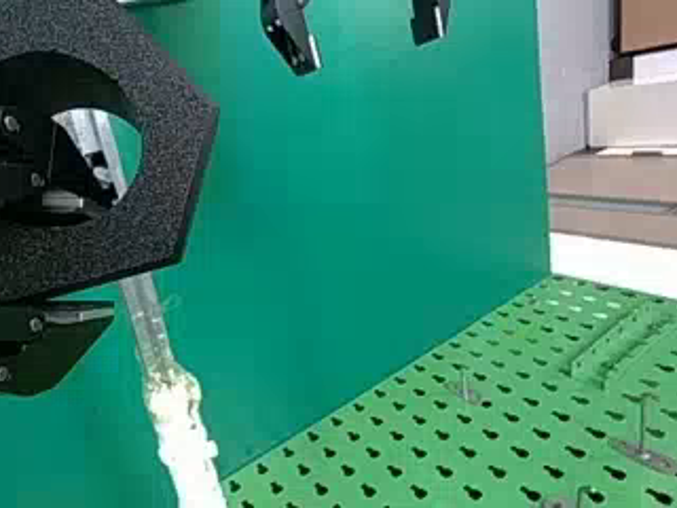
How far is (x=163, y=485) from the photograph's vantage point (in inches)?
26.03

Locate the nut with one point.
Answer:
[166,159]

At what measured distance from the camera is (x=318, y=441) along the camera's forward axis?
0.757 m

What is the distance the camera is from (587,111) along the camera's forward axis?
2514mm

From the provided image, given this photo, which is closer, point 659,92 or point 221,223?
point 221,223

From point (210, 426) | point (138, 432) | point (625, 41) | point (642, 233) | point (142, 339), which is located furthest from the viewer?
point (625, 41)

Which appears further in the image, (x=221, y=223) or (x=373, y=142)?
(x=373, y=142)

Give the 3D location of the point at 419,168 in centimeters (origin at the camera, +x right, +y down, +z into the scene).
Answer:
(14.4, -15.4, 84.0)

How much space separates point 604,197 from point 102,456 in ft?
6.060

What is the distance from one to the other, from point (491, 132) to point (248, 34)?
20.87 inches

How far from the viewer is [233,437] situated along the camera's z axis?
2.341 ft

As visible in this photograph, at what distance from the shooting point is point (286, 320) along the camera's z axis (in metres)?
0.734

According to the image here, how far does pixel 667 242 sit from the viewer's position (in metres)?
1.365

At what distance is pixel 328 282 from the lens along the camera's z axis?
768mm

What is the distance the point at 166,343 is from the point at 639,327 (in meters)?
0.882

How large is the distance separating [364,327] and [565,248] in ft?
2.994

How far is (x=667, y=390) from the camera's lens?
73.2 centimetres

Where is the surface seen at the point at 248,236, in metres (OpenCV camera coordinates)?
(-0.135, -0.027, 0.672)
